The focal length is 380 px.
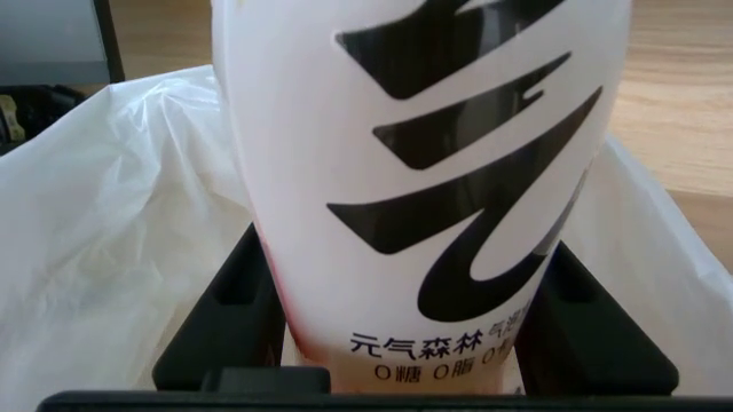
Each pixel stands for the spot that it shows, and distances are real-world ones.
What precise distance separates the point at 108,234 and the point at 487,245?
130 millimetres

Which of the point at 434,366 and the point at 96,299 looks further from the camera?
the point at 96,299

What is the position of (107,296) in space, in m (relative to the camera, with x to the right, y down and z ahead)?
(-0.093, 0.033, 0.135)

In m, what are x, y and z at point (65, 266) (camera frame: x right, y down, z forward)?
(-0.096, 0.019, 0.120)

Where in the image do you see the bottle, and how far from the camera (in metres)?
[424, 172], 0.053 metres

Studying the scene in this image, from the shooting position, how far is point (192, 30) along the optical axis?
1.146ft

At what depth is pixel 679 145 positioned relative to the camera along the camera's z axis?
0.291 metres

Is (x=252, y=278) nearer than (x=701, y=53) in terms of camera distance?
Yes

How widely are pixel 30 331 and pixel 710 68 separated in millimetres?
392

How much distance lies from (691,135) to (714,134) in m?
0.013

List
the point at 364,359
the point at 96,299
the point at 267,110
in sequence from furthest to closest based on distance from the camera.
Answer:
the point at 96,299
the point at 364,359
the point at 267,110

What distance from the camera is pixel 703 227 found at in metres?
0.259

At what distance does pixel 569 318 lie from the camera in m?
0.075

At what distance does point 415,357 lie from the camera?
7.4cm

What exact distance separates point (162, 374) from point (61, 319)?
0.083 m

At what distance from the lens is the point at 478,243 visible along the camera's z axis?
6.1 cm

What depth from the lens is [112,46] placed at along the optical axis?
266 mm

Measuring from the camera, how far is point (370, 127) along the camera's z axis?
50mm
